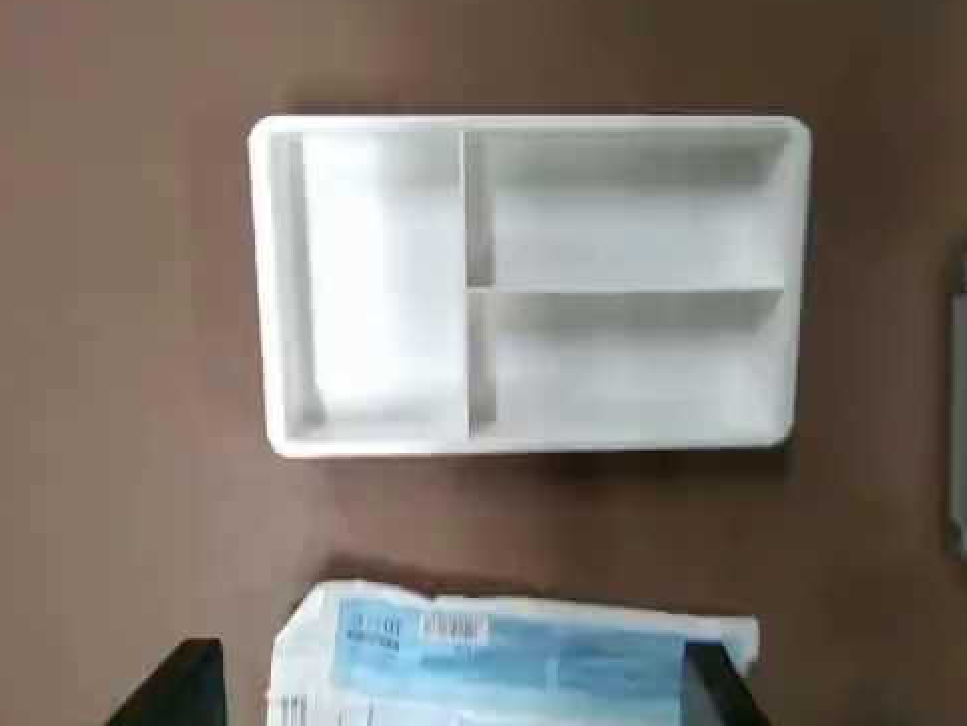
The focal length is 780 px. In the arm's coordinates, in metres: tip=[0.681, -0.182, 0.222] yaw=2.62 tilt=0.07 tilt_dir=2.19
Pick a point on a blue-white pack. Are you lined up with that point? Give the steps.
Blue-white pack: pixel (506, 716)
Spot straight below the gripper: (458, 444)
Offset right in the picture ≈ 0.022 m
Offset up in the picture ≈ -0.145 m
Picture right, in the arm's axes = (cos(yaw), sin(yaw)) = (cos(2.62), sin(2.62)) = (-0.867, 0.498)
Picture up, in the arm's axes = (-sin(yaw), cos(yaw)) = (-0.498, -0.867)
Move = offset right × picture right + offset up × picture up = 0.022 × (-0.867, 0.498) + (-0.145) × (-0.498, -0.867) = (0.053, 0.137) m
Target = tip + move = (0.681, -0.182) + (0.053, 0.137) = (0.734, -0.045) m
Distance to move = √(0.053² + 0.137²) = 0.147 m
Lined up (within 0.02 m)? 0.147 ≥ 0.02, so no
